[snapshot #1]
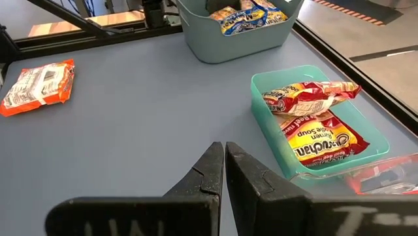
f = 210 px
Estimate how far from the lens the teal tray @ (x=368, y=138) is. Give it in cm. 30.0
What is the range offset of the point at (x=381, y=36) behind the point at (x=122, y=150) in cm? 188.9
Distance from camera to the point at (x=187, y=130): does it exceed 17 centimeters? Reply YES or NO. YES
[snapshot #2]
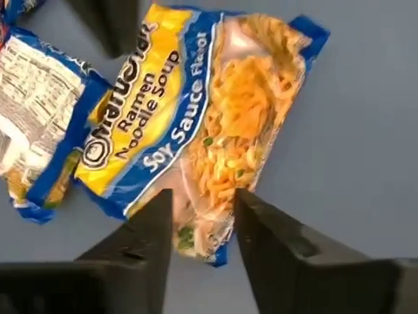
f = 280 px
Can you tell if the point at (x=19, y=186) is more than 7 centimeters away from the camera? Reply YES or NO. YES
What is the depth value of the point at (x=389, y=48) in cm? 14.3
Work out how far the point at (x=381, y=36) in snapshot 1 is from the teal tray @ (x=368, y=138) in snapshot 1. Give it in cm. 266.4
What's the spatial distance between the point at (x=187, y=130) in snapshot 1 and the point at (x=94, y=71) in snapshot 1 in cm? 27.9
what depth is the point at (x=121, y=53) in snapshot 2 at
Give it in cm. 11.8
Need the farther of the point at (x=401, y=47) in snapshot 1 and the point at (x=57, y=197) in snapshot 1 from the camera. point at (x=401, y=47) in snapshot 1
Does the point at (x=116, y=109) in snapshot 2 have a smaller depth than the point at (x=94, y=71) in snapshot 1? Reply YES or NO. YES
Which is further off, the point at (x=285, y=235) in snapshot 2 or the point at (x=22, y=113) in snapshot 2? point at (x=22, y=113) in snapshot 2
